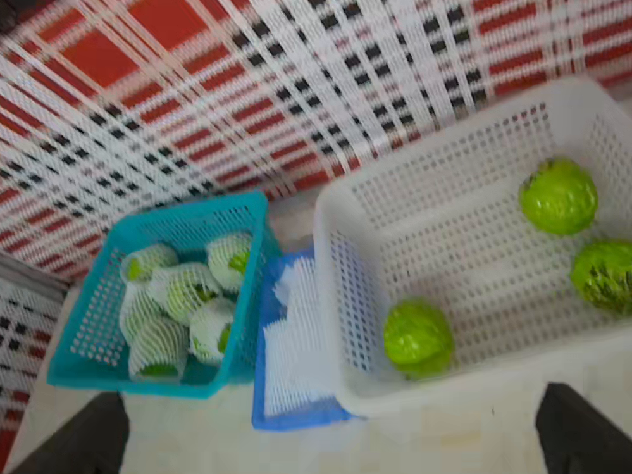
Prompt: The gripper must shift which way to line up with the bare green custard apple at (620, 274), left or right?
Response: Right

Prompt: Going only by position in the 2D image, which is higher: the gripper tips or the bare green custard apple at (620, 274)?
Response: The bare green custard apple at (620, 274)

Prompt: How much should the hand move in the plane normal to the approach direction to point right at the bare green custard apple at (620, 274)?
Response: Right by 25.7 cm; down by 14.9 cm

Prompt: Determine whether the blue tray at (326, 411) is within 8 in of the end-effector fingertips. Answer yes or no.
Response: No

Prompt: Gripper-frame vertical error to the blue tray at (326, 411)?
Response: Down by 31.9 cm

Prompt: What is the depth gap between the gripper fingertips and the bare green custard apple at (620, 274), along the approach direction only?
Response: 23.7 cm

